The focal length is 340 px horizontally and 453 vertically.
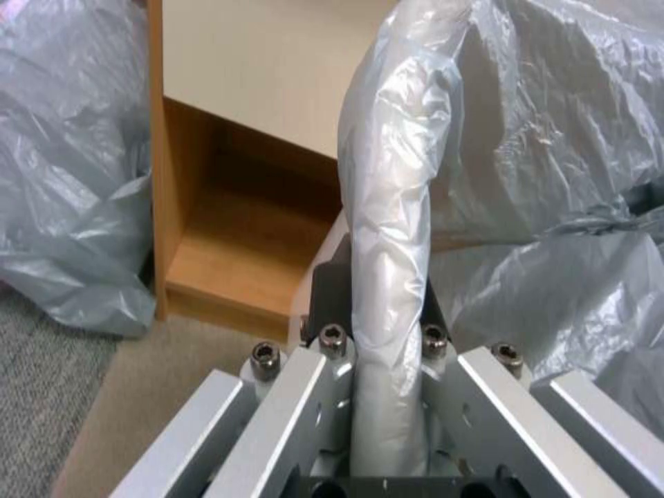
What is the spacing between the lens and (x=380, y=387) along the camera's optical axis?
9.3 cm

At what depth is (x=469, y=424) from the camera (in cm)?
8.3

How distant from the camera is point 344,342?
10.1 centimetres

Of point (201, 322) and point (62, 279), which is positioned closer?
point (62, 279)

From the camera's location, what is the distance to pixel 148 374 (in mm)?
451

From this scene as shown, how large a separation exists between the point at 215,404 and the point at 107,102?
0.433 meters

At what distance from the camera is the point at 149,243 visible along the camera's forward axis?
1.549 feet

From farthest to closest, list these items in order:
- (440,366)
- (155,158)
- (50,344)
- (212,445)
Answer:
1. (50,344)
2. (155,158)
3. (440,366)
4. (212,445)

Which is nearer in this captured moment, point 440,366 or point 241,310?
point 440,366

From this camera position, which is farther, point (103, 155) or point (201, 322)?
point (201, 322)

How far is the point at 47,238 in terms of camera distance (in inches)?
15.39

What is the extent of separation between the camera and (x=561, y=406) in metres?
0.078

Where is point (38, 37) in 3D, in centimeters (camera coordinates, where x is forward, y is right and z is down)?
(38.5, -33.7, -18.1)

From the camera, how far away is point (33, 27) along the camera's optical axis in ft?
1.263

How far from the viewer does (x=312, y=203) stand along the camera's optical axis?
66.7 cm

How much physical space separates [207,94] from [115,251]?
22.1 centimetres

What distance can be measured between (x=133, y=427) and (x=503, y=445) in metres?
0.459

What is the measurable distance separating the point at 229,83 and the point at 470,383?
0.314 m

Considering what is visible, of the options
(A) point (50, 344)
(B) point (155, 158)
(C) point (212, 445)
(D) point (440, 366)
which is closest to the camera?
(C) point (212, 445)

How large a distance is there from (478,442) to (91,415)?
475 millimetres

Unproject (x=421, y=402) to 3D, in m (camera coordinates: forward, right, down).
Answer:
(0.097, 0.026, 0.033)

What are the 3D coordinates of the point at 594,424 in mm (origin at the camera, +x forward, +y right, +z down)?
(71, 56, 28)

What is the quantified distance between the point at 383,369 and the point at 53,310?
475 millimetres
